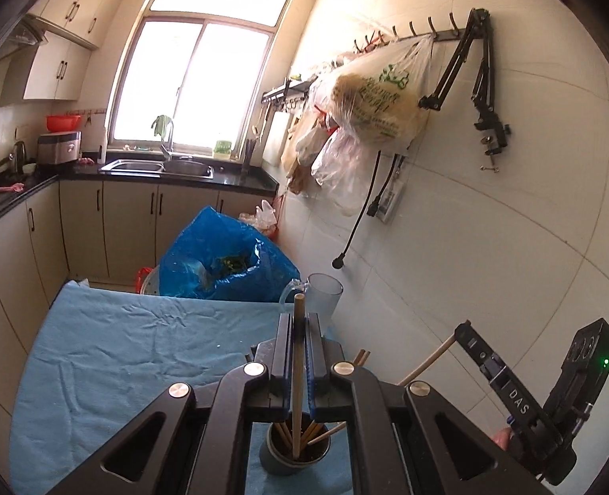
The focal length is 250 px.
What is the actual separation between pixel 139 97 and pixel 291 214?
5.299 ft

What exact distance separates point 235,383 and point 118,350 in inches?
17.64

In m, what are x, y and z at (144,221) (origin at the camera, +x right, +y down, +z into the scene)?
(-0.956, -0.163, 1.226)

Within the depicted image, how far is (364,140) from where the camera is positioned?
538 mm

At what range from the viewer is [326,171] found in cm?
67.4

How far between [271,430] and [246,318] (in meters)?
0.331

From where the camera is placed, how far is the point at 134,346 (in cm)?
35.9

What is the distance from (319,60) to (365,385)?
1.509 m

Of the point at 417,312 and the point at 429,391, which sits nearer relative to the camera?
the point at 429,391

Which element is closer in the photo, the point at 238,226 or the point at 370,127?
the point at 370,127

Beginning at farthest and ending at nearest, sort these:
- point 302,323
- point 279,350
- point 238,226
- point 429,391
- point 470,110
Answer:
point 238,226, point 470,110, point 302,323, point 279,350, point 429,391

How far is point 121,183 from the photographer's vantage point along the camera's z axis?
1068 mm

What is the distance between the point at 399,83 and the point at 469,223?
32.9cm

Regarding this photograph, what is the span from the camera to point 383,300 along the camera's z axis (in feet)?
1.979

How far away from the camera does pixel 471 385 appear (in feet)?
1.090

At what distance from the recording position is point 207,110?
5.236 feet

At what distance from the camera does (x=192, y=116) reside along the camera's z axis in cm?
157.5

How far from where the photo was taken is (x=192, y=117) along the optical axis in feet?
5.186

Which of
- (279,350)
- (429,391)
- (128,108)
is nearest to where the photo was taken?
(429,391)

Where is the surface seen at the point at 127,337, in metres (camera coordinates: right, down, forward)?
(-0.353, 0.177, 0.367)

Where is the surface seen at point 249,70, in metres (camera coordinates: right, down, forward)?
(-0.425, -1.424, 1.537)

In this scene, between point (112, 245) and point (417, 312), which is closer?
point (417, 312)

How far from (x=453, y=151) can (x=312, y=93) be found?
0.535 meters
